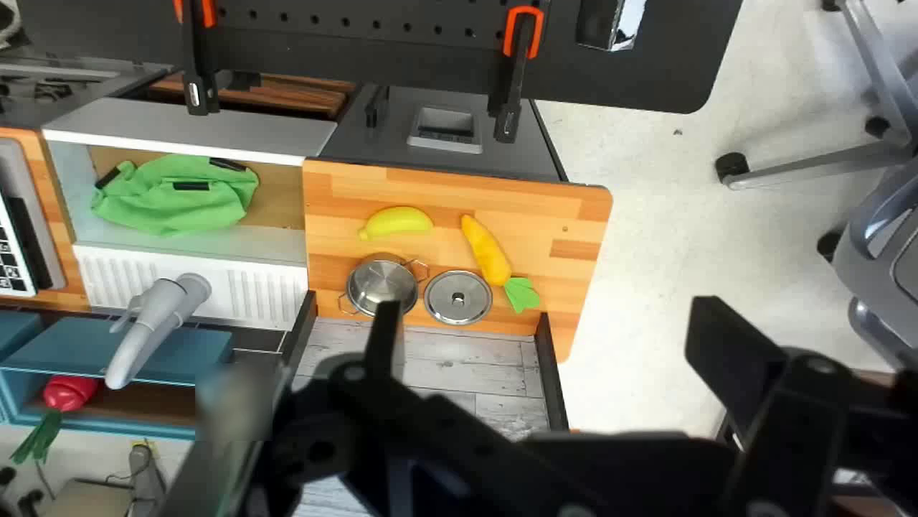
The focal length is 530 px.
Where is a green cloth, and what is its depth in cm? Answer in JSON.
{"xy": [138, 202], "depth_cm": 77.5}
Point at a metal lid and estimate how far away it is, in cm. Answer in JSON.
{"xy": [457, 295], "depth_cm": 74.9}
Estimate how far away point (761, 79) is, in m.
1.11
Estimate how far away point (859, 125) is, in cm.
115.7
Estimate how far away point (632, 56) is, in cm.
46.4
